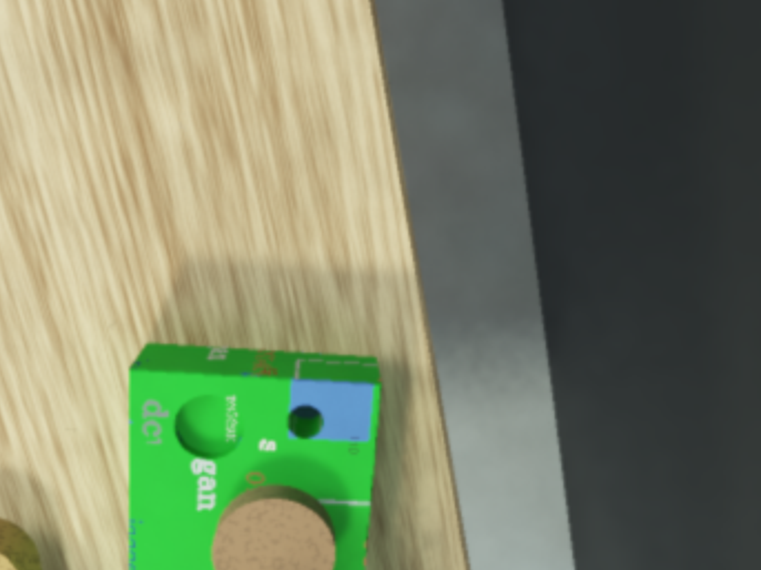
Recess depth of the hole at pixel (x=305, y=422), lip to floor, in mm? 17
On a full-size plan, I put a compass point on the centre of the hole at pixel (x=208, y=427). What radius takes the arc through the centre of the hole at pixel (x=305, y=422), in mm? 30
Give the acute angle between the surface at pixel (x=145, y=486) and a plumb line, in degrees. 90
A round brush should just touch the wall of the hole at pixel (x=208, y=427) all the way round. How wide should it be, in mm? 22
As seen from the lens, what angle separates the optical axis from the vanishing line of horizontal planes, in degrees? 77
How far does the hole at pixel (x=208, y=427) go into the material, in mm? 5
